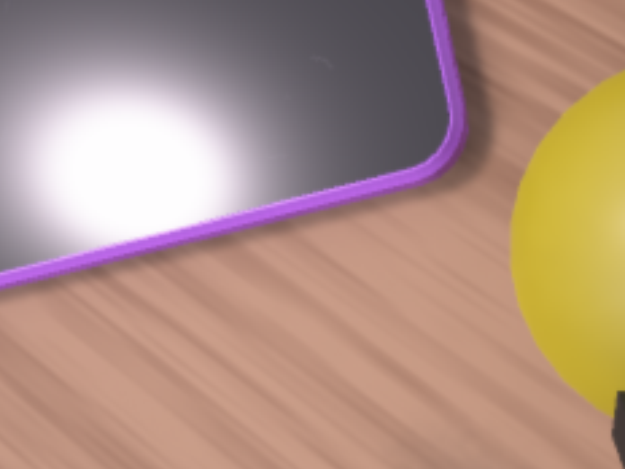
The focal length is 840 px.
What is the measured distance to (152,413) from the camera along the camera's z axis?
163 mm

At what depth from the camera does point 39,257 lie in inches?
6.49

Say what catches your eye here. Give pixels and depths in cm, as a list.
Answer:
- phone (95, 71): 16.4 cm

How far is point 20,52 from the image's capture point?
17.0cm

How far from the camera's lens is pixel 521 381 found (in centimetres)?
13.9

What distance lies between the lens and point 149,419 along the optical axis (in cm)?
16.3

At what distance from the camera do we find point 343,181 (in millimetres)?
145
